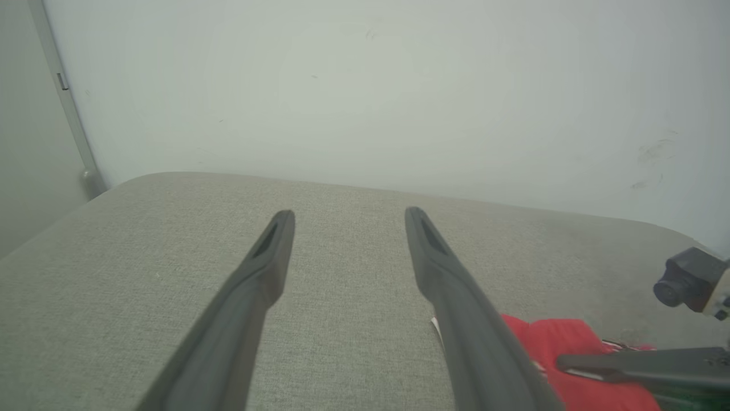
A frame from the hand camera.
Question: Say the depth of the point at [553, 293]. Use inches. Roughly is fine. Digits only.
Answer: 13

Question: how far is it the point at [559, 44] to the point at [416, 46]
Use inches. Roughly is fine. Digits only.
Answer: 12

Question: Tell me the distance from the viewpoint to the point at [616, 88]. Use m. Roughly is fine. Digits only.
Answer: 0.60

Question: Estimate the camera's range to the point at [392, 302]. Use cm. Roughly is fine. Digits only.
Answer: 28

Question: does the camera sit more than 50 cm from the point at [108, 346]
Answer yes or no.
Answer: no

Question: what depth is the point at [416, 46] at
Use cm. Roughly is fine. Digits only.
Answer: 57

